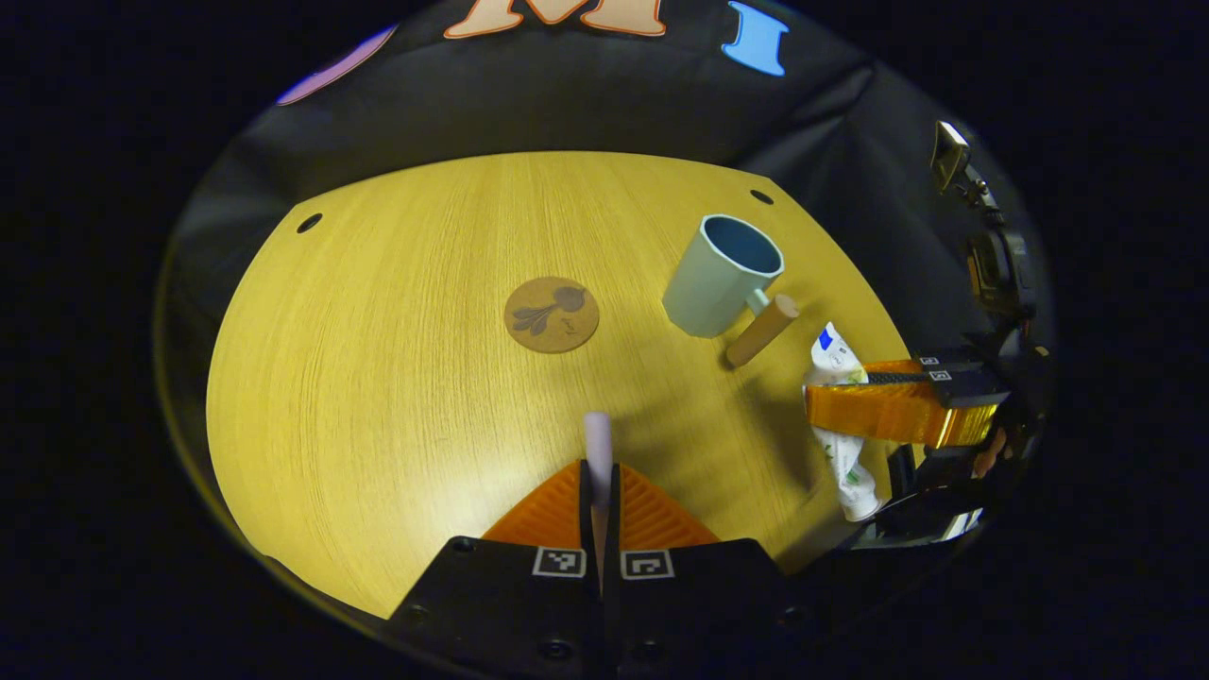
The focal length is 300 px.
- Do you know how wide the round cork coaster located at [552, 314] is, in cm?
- about 8.2 cm
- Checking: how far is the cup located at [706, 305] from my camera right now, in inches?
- about 9.2 in
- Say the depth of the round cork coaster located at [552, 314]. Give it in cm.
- about 25.6 cm
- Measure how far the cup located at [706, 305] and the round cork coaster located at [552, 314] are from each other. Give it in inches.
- about 5.1 in
